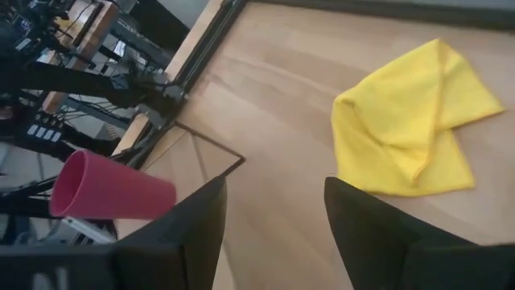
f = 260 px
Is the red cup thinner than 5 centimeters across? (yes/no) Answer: no
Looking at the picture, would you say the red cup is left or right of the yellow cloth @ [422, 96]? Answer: left
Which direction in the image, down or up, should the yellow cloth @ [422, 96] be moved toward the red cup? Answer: down
